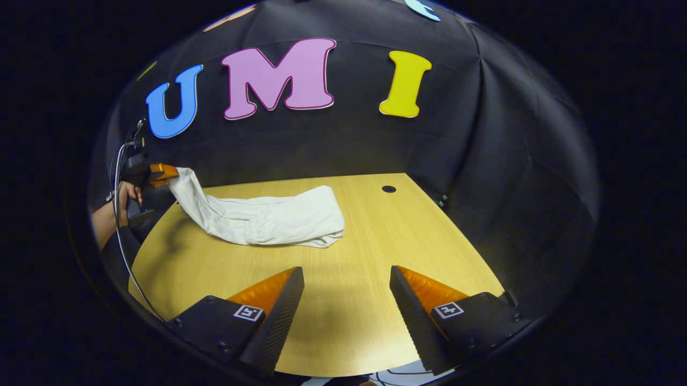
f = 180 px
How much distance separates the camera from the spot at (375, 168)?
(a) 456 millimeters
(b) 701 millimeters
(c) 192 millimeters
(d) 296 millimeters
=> (b)
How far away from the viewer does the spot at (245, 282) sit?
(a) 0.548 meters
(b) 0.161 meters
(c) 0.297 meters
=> (c)
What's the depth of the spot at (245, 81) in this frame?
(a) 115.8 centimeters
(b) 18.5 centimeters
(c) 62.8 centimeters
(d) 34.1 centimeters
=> (d)
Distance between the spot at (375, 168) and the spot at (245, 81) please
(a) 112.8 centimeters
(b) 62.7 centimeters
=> (b)
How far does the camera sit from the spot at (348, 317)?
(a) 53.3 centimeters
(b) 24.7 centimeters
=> (b)
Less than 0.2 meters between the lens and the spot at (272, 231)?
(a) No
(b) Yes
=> (a)
